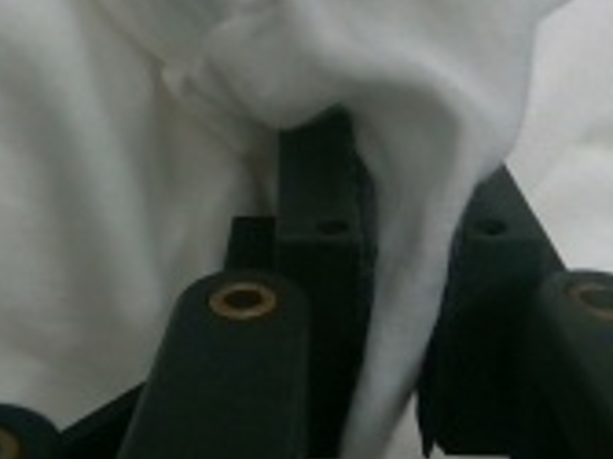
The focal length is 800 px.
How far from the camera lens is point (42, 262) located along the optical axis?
0.11 m

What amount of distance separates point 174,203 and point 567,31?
7.5 cm

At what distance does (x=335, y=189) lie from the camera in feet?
0.28

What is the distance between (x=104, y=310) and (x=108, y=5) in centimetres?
4.9

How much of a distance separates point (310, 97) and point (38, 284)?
4.4 cm

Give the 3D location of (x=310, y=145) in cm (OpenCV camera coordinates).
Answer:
(0.0, -1.0, 9.6)

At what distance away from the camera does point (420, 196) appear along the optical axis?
0.287ft

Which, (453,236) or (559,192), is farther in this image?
(559,192)

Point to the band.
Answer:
(332, 42)

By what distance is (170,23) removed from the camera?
0.384 ft

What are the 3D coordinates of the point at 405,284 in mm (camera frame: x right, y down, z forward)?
(10, 5, 83)

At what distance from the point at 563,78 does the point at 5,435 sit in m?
0.11

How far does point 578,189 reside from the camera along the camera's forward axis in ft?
0.43

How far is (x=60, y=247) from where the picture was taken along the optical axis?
0.355 feet

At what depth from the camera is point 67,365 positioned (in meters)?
0.11

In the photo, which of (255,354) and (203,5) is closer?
(255,354)

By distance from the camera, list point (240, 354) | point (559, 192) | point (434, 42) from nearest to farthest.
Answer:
point (240, 354)
point (434, 42)
point (559, 192)

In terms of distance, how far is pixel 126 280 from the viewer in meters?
0.11
